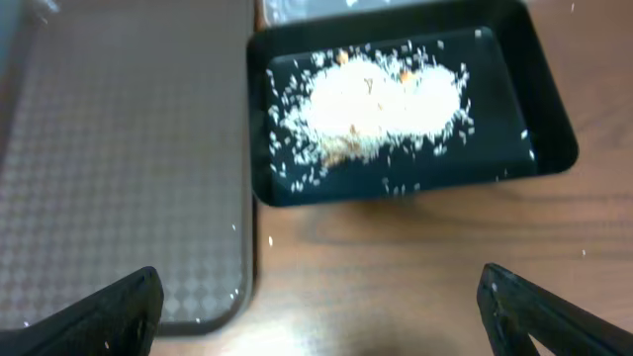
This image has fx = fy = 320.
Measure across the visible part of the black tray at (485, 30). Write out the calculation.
Actual size ~ 27.8 cm
Edges: (251, 121), (552, 79)
Size in pixels = sqrt((552 - 251)**2 + (121 - 79)**2) = 304 px
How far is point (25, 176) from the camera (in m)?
0.343
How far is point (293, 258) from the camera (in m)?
0.296
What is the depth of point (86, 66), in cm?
37.4
